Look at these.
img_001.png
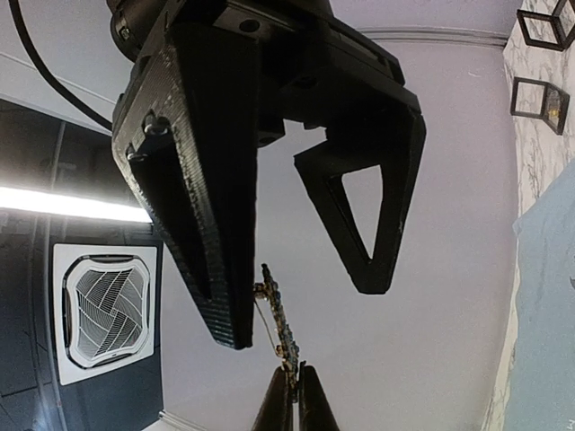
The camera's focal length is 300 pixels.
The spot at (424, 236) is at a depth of 25.0 inches.
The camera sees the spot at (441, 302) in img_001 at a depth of 23.9 inches.
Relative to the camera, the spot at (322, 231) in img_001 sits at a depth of 28.3 inches.
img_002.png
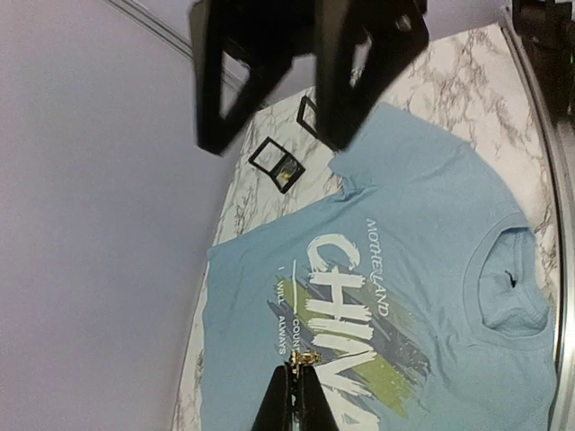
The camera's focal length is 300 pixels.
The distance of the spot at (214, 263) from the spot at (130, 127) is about 15.3 inches.
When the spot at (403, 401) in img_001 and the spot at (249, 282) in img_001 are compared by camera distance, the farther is the spot at (403, 401) in img_001.
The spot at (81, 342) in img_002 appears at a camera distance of 19.8 inches.
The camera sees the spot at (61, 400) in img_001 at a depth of 58.5 inches.
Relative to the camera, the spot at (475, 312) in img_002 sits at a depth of 11.8 inches.
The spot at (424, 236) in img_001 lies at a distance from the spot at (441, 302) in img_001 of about 6.2 inches.
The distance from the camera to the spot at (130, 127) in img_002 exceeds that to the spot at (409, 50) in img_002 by 20.2 inches.
